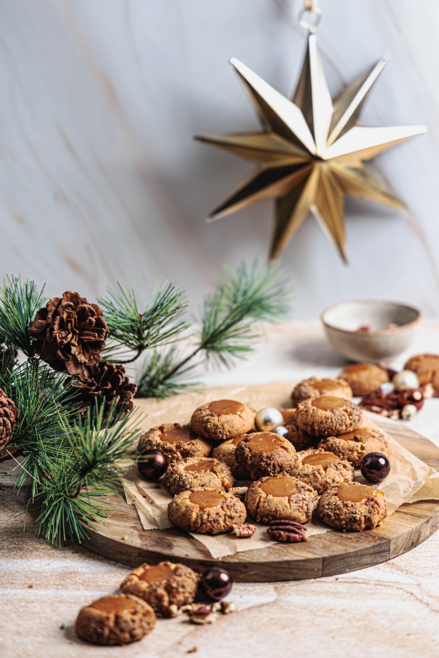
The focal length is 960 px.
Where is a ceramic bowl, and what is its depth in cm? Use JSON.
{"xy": [377, 333], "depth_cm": 88.2}
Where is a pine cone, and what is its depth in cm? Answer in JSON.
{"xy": [69, 333], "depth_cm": 65.5}
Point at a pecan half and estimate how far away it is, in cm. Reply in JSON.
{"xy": [287, 531], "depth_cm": 61.2}
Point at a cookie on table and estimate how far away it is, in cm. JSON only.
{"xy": [115, 620], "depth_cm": 55.2}
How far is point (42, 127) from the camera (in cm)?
94.0
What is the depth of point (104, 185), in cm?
96.8
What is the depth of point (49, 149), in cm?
94.9
